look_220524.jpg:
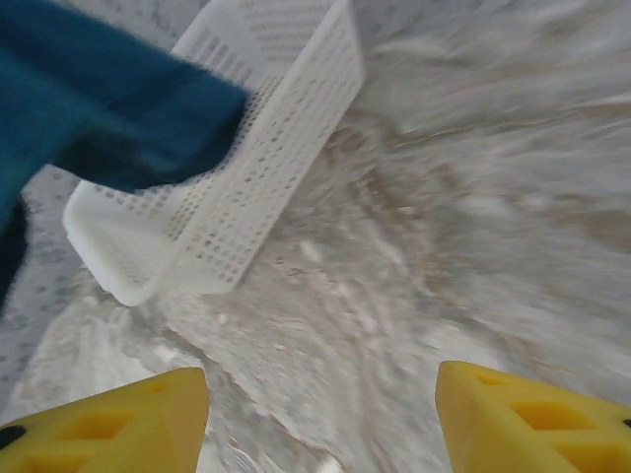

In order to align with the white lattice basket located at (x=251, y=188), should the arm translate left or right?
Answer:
left
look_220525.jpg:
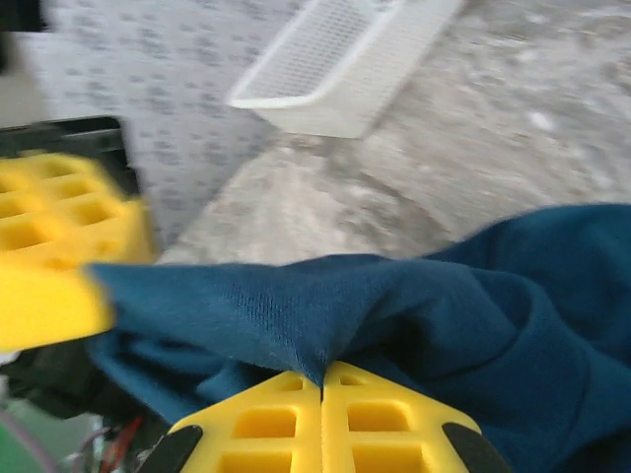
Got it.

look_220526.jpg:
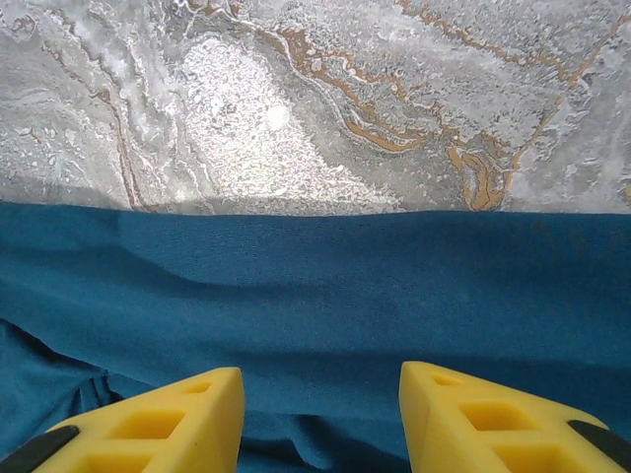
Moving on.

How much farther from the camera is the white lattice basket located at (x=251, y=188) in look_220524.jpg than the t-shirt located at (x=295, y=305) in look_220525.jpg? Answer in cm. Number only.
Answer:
25
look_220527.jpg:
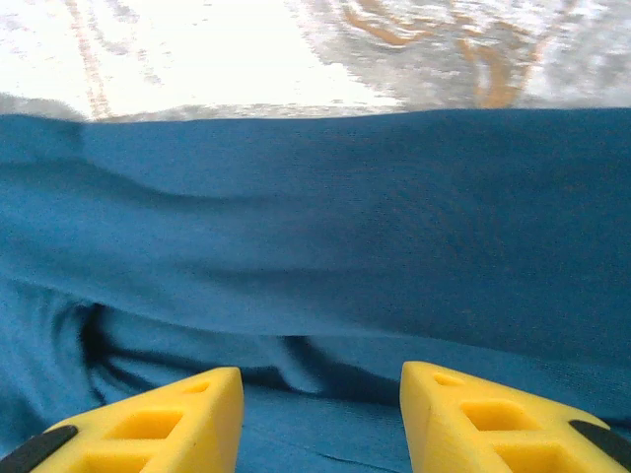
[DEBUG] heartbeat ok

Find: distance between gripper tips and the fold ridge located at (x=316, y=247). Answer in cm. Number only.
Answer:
6
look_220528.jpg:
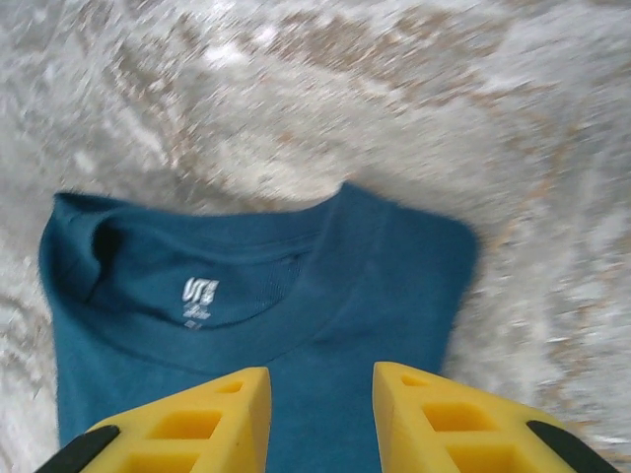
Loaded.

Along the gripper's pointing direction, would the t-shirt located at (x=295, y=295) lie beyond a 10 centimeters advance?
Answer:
no
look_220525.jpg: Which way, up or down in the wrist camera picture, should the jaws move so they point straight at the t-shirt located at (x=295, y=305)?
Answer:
up
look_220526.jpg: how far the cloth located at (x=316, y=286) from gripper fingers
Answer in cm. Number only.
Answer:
7
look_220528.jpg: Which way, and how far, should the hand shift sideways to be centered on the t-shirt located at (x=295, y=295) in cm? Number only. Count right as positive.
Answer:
-1
